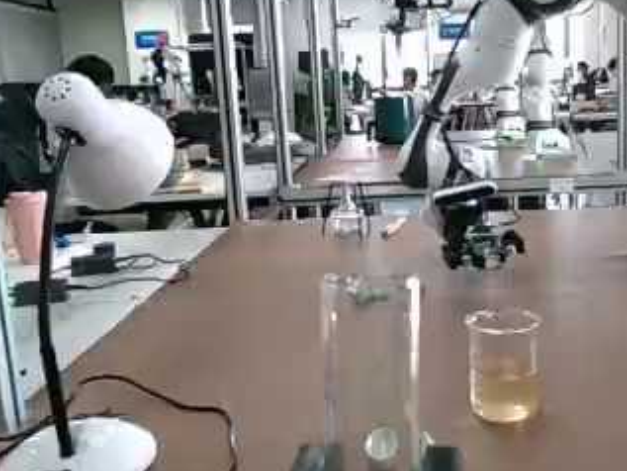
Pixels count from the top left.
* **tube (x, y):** (372, 382)
